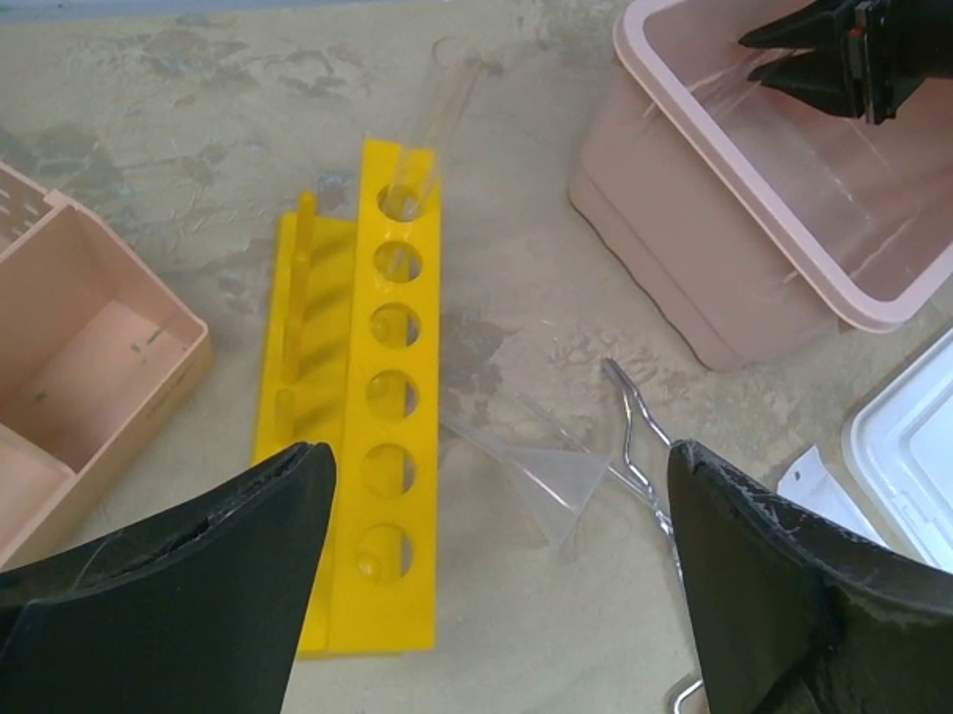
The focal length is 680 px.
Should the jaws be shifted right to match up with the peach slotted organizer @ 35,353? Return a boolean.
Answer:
False
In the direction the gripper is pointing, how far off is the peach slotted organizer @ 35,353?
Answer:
12.3 cm
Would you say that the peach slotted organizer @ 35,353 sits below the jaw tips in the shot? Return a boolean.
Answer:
False
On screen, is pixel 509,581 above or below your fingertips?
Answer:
Below
